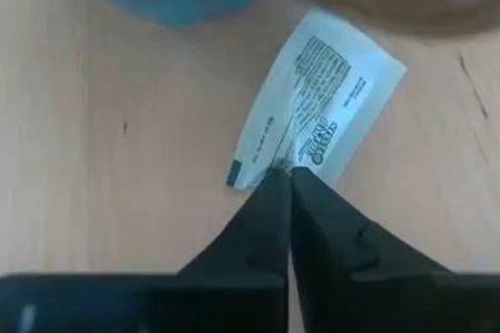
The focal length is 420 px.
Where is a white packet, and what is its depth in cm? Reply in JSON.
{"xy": [332, 79], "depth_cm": 11.3}
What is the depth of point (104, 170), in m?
0.11
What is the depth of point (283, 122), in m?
0.11
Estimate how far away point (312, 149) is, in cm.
10.9
